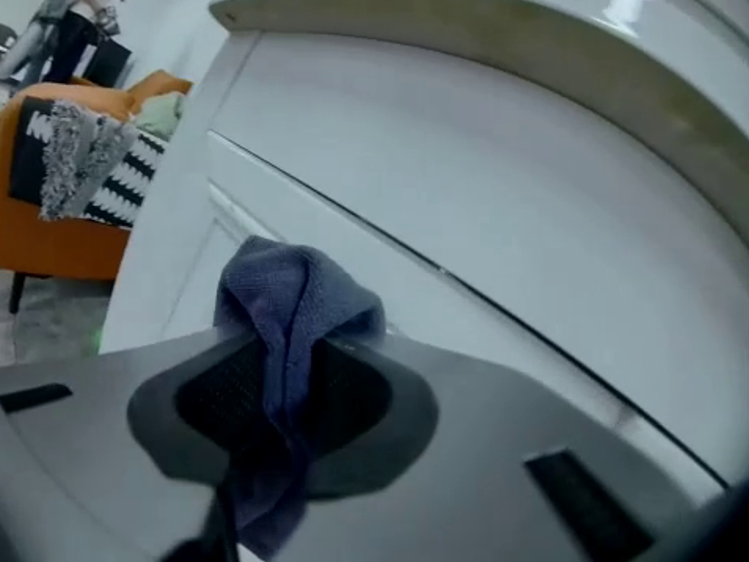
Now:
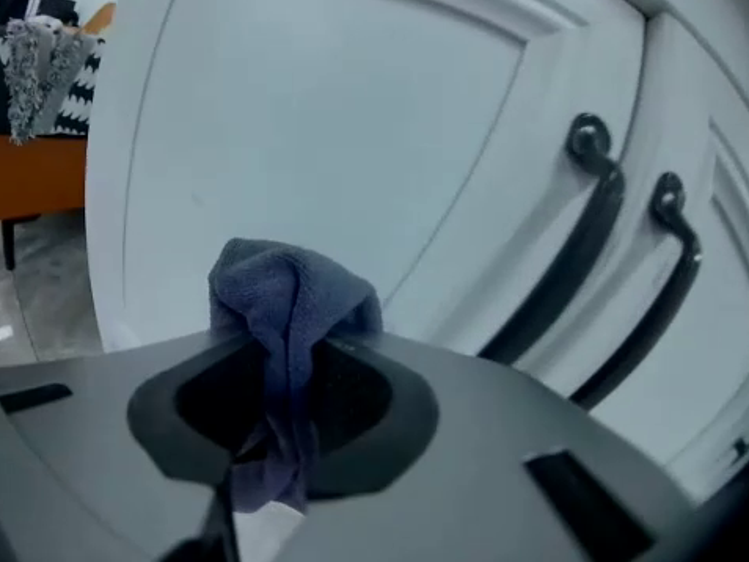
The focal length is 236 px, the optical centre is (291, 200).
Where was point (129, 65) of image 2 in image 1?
[159, 274]
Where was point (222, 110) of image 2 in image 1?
hidden
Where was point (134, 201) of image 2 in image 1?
hidden
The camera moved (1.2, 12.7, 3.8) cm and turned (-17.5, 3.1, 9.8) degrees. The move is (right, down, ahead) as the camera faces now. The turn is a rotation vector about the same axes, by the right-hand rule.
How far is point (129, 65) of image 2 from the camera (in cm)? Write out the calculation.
Match in image 1: (159, 274)
Lens distortion: too large to triangulate
Depth ≈ 14.4 cm
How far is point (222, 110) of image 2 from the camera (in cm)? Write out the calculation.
Match in image 1: hidden, so can't triangulate
Depth ≈ 10.9 cm
